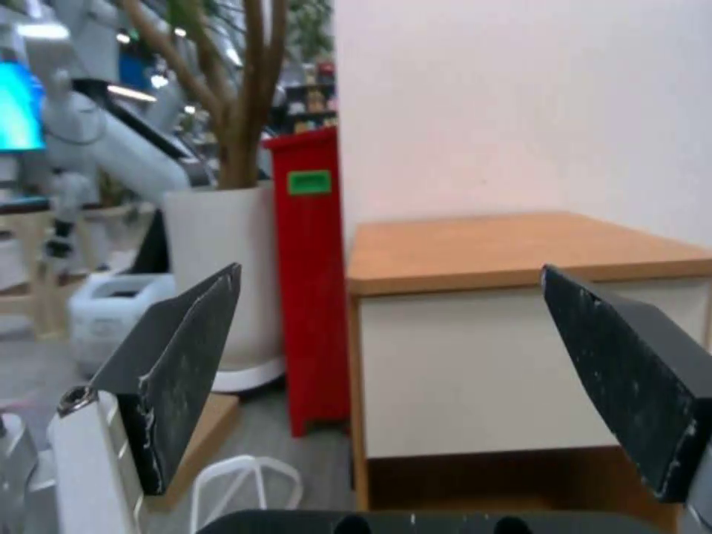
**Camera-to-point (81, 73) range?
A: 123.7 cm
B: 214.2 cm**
A: 123.7 cm

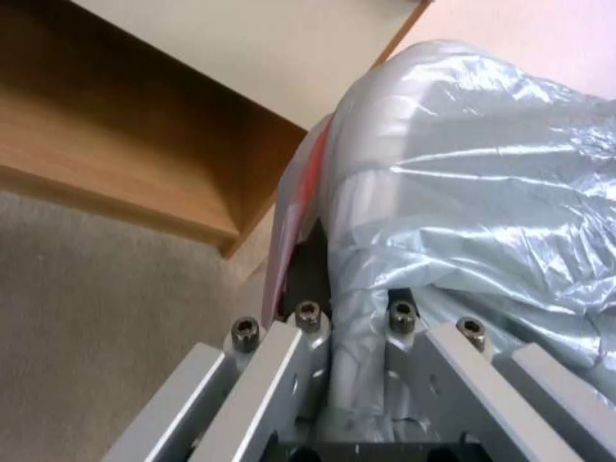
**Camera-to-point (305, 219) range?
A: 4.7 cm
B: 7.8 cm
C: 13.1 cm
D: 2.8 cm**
C: 13.1 cm

